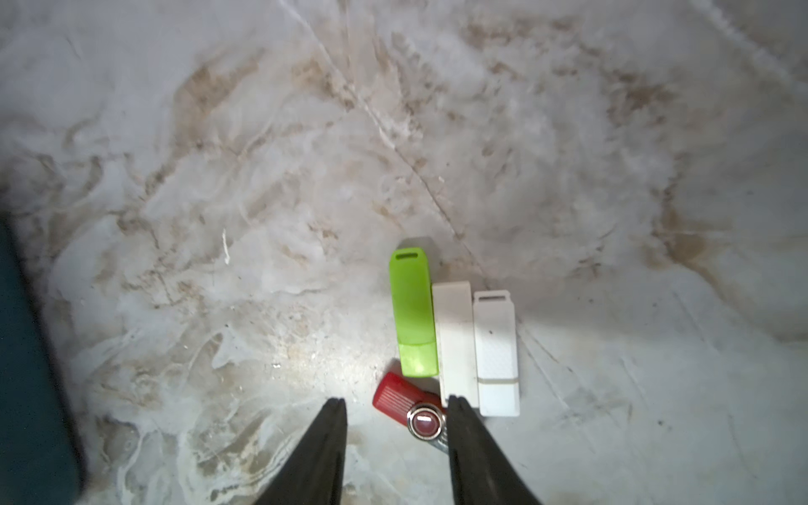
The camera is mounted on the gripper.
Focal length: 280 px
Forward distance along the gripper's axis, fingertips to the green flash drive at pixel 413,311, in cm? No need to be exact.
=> Only counting the approach direction, the green flash drive at pixel 413,311 is forward of the fingertip plane by 4 cm.
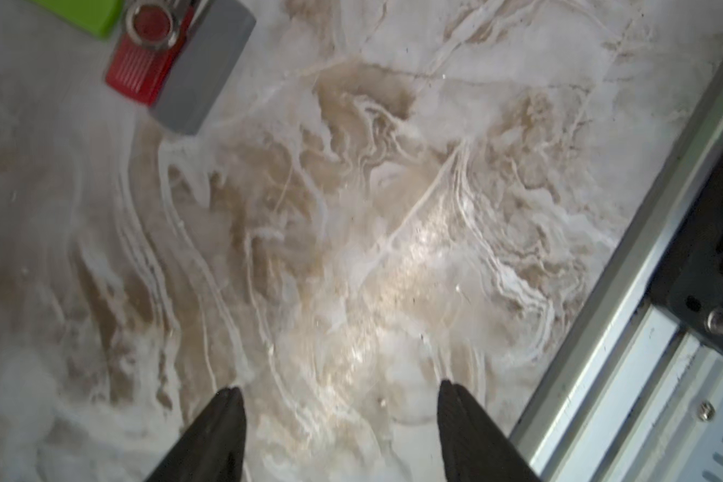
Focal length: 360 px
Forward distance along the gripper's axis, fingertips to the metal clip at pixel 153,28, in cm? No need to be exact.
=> Only counting the approach direction, the metal clip at pixel 153,28 is forward of the fingertip plane by 8 cm.
